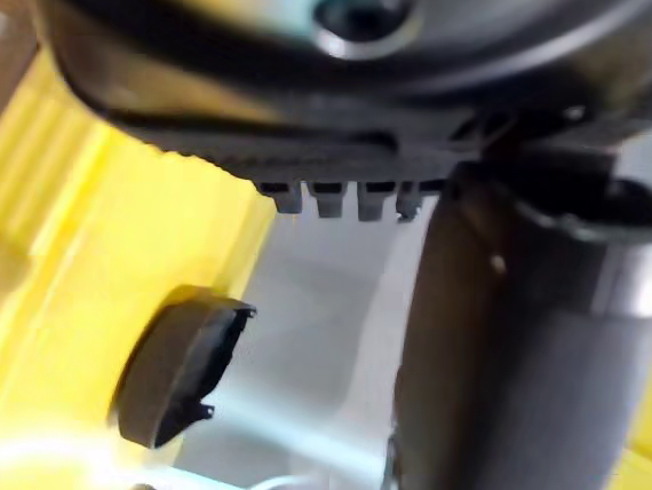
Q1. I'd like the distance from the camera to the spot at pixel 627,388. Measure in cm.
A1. ~4.3cm

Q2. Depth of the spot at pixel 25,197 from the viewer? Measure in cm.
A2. ~14.7cm

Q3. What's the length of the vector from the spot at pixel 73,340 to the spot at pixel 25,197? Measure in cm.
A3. ~8.9cm

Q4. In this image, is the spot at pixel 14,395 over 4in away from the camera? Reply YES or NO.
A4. YES

